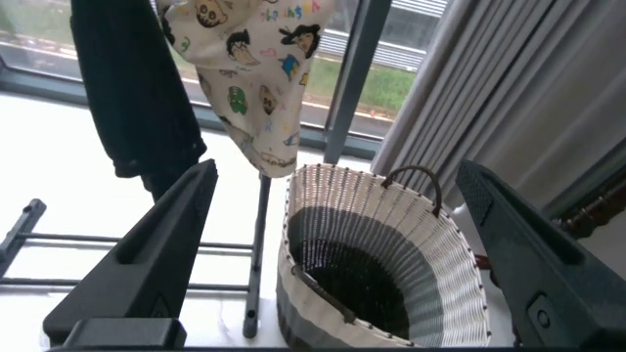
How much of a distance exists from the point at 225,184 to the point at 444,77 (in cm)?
85.5

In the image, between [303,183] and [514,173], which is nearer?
[303,183]

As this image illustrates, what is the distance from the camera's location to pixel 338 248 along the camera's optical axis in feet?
3.168

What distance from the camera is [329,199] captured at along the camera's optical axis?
0.879m

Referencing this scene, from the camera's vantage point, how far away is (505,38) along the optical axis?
85.3cm

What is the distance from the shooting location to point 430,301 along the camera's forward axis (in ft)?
2.559

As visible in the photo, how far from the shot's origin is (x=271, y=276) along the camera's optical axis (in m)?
1.040

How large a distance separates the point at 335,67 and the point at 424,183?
614 millimetres

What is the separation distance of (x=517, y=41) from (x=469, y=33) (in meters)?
0.132

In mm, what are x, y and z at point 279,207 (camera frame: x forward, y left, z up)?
(1218, 124, -122)

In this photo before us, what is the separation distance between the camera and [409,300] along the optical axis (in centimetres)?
86.2

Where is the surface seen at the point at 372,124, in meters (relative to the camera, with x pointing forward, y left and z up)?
(1.542, -0.295, 0.251)

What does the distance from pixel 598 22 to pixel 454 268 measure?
0.724 m

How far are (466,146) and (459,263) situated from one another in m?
0.592

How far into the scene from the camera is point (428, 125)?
1.119 metres

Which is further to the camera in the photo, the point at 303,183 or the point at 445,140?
the point at 445,140

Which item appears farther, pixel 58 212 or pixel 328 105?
pixel 328 105

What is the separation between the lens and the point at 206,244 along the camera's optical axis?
105.1 cm

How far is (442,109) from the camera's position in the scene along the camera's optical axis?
1.055m

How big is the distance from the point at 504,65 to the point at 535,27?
11.4 cm

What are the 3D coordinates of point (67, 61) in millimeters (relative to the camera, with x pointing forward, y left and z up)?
(1314, 1036, 487)
